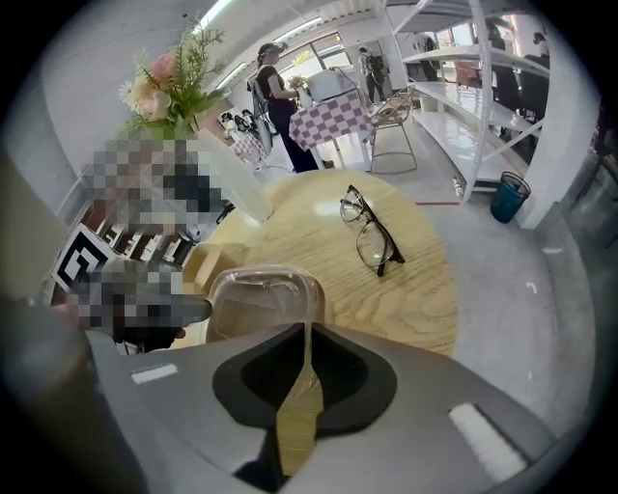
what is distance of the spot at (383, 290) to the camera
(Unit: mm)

143 mm

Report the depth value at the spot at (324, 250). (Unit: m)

0.20 m

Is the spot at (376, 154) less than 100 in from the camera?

Yes

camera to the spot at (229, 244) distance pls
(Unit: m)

0.33 m

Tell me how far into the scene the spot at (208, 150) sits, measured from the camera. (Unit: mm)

177 mm

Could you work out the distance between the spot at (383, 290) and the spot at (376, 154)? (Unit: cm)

188 cm

